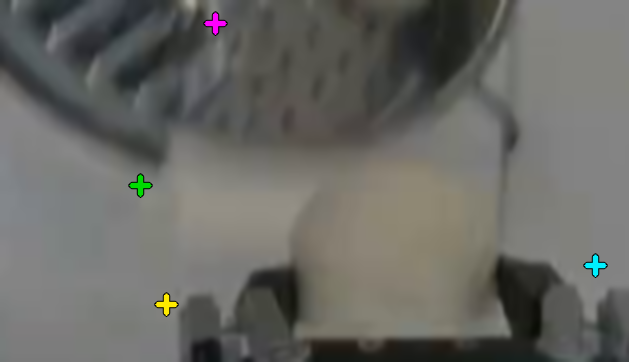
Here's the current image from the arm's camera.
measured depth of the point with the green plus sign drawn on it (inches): 19
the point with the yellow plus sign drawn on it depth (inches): 19
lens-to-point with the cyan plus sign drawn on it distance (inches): 24
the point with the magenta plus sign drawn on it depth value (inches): 14
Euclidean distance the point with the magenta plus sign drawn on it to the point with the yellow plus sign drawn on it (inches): 8
